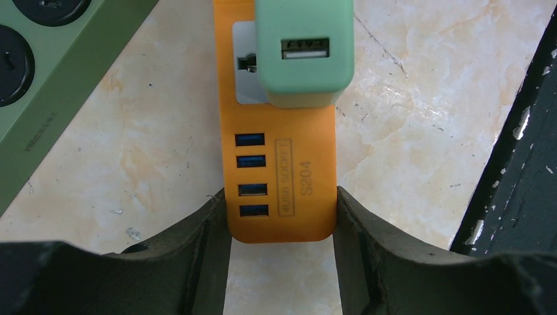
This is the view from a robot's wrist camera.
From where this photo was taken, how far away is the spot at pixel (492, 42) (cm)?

15.1 cm

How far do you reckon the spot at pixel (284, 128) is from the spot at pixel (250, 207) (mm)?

37 mm

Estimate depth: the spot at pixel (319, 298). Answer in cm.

15.6 cm

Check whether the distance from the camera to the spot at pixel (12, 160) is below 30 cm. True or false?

true

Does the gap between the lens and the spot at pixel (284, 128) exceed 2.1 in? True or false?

true

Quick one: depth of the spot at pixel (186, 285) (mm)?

74 mm

